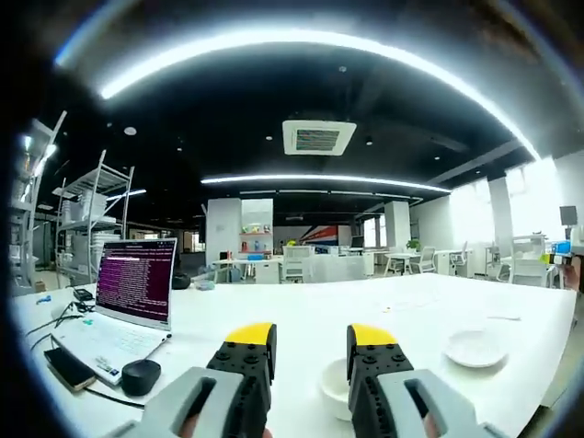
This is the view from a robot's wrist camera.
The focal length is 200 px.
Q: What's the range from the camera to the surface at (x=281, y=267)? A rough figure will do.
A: 3.3 meters
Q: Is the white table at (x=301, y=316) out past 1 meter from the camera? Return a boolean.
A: False
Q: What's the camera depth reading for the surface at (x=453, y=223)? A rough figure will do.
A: 4.4 meters
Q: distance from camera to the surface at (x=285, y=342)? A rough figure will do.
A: 0.4 meters
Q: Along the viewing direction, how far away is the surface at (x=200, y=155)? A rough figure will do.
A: 3.1 meters
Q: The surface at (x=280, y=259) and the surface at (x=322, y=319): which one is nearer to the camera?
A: The surface at (x=322, y=319)
